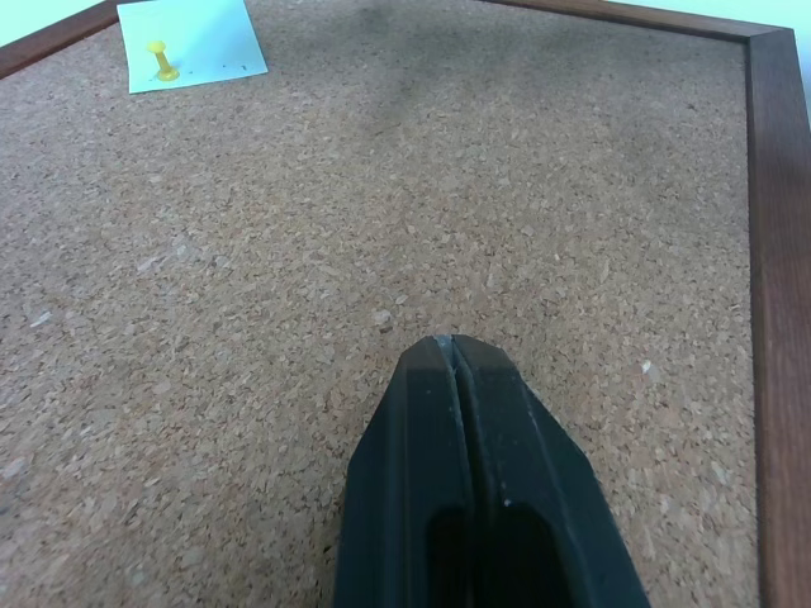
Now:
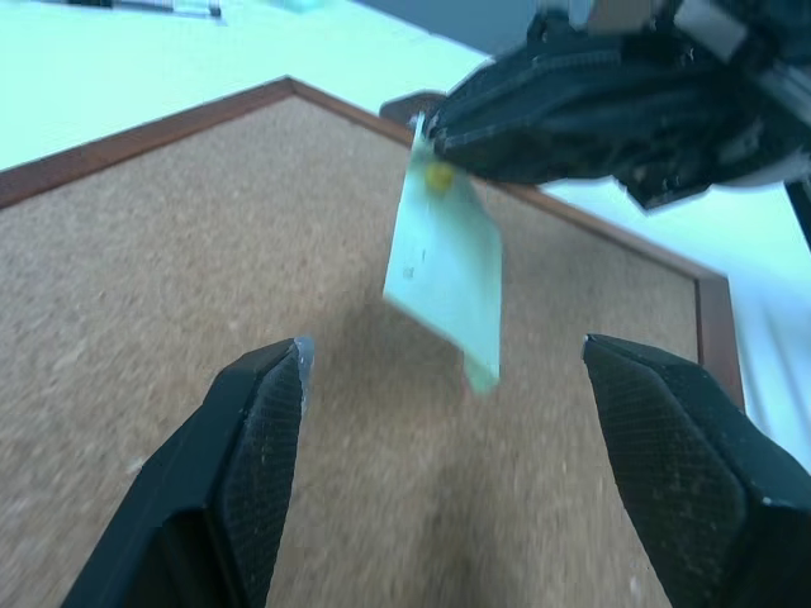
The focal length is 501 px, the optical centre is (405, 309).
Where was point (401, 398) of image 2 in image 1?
[348, 217]
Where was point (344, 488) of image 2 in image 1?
[274, 313]
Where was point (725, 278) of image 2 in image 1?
[789, 29]
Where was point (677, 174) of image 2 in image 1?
out of view
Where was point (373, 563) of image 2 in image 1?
[306, 382]
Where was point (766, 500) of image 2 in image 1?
on the gripper
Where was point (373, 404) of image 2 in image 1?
[313, 228]
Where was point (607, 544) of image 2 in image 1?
[615, 330]
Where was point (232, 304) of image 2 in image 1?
[155, 161]
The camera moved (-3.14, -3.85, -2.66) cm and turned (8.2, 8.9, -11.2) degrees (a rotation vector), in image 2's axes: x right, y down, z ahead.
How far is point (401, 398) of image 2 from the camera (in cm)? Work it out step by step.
Same point in image 1: (348, 217)
Lens distortion: small
With the camera's turn undone = (348, 217) rotated by (-8.2, -8.9, 11.2) degrees = (282, 271)
Shift in y = 271 − 398 = -127 px
Pixels from centre = 271 − 309 = -38 px
Depth = (focal length × move down − pixels from centre × move ahead) / shift = (501 × (-3.85) − (-38) × (-2.66)) / (-127) = (-1928.85 − 101.08) / (-127) = -2029.93 / (-127) = 16.0 cm
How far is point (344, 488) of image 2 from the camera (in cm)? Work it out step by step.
Same point in image 1: (274, 313)
Lens distortion: small
With the camera's turn undone = (274, 313) rotated by (-8.2, -8.9, 11.2) degrees = (180, 352)
Shift in x = 180 − 344 = -164 px
Pixels from centre = 180 − 405 = -225 px
Depth = (focal length × move right − pixels from centre × move ahead) / shift = (501 × (-3.14) − (-225) × (-2.66)) / (-164) = (-1573.14 − 598.5) / (-164) = -2171.64 / (-164) = 13.2 cm
